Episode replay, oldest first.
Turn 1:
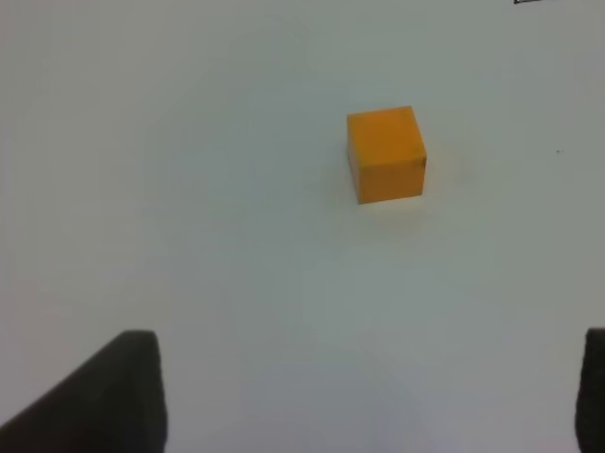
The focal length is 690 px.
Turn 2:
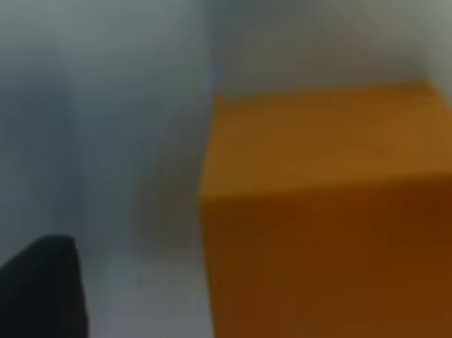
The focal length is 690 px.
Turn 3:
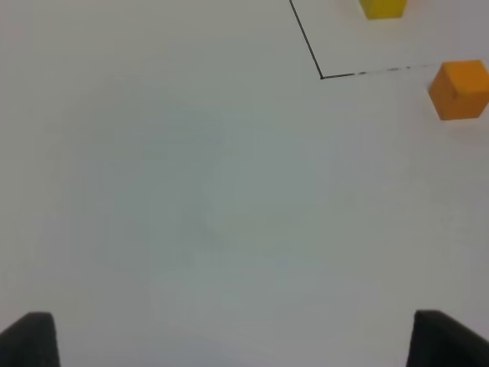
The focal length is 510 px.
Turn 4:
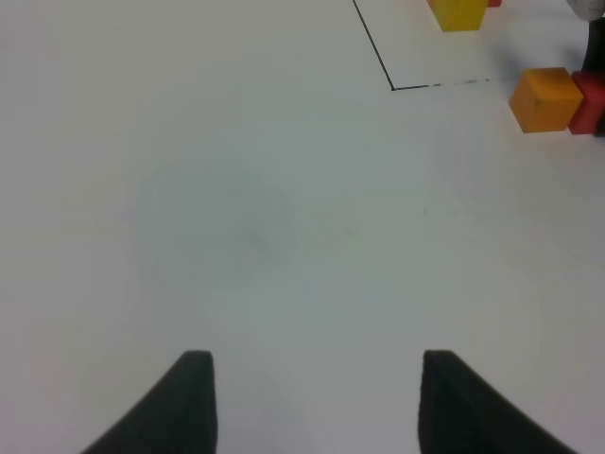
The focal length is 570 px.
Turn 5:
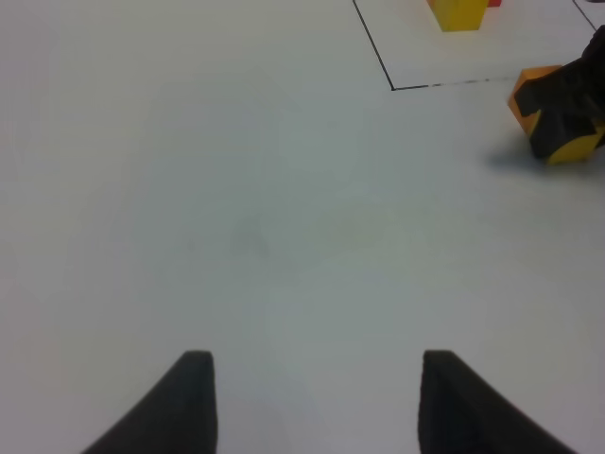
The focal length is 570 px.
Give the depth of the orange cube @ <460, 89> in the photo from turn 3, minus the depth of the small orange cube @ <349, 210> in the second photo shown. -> 0.384 m.
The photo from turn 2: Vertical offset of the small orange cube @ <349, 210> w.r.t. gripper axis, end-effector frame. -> Up by 0.025 m.
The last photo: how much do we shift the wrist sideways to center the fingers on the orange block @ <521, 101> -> Right by 0.170 m.
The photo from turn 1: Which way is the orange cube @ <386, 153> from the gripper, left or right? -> Right.
